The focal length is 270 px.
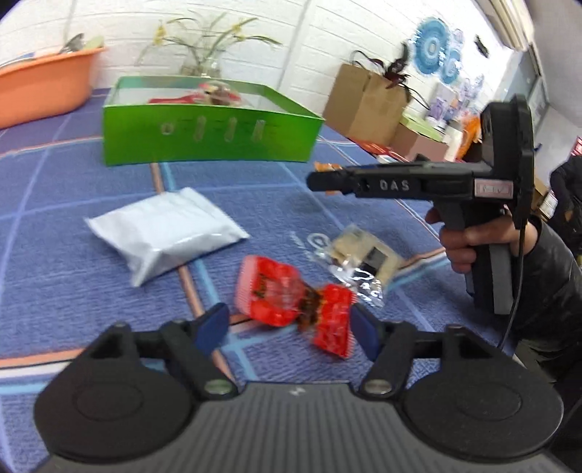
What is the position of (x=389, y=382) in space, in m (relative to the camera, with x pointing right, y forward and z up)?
(0.023, 0.061, -0.036)

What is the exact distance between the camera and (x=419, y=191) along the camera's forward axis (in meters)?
0.163

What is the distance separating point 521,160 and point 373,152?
0.741m

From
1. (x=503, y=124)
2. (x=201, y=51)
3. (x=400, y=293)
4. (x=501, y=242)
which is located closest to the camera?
(x=503, y=124)

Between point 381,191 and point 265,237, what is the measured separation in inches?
4.02

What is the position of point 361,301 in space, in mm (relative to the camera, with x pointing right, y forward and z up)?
(47, 204, -46)

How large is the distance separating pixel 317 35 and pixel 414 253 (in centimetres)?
77.8

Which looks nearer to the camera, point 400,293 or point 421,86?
point 400,293

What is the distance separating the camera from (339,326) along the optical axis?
0.512 feet

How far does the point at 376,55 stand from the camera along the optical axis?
2.708 ft

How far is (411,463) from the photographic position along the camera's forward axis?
0.034m

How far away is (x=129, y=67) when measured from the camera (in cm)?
47.9

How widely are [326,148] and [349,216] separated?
214 millimetres

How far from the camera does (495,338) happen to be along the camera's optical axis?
218 mm

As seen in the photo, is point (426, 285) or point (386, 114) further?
point (386, 114)

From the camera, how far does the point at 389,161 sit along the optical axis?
74.4 cm

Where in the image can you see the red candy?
(291, 302)

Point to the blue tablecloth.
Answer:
[73, 291]

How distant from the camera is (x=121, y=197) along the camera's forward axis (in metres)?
0.205
